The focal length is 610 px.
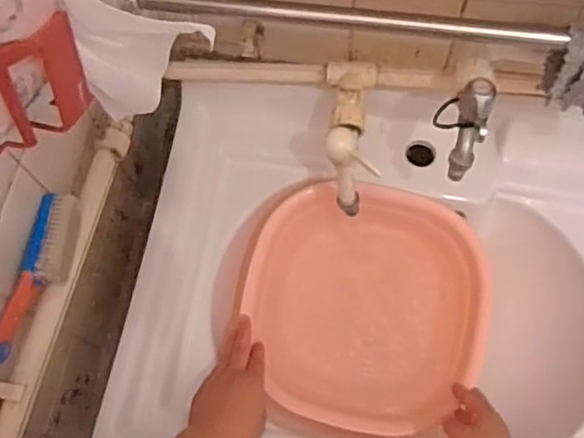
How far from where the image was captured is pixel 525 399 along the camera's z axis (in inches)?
30.50

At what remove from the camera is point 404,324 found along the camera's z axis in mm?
780

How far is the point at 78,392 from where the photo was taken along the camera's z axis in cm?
74.4

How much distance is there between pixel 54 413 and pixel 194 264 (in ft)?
0.747

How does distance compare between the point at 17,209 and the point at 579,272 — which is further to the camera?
the point at 579,272

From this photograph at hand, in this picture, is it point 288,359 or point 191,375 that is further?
point 288,359

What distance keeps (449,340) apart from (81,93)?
0.541 metres

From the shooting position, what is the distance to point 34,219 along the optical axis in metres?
0.579

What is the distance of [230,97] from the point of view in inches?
30.51

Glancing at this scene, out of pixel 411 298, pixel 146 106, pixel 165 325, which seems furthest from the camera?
pixel 411 298

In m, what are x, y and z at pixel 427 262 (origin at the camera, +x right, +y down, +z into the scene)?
(0.173, 0.056, 0.778)

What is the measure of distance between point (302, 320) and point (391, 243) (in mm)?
152

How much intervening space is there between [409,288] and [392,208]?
107 mm

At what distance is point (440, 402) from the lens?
693mm

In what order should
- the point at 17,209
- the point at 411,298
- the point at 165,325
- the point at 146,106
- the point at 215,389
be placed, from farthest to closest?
1. the point at 411,298
2. the point at 165,325
3. the point at 215,389
4. the point at 17,209
5. the point at 146,106

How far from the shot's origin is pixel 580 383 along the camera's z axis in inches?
28.18

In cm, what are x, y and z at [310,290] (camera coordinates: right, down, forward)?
(2.5, 9.3, 79.7)

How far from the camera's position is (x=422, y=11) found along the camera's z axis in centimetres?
61.4

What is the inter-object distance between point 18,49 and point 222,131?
461 millimetres

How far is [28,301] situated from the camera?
22.07 inches

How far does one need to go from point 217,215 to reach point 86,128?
17.6 cm

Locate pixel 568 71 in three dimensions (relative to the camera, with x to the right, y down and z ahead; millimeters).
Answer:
(233, -125, 512)
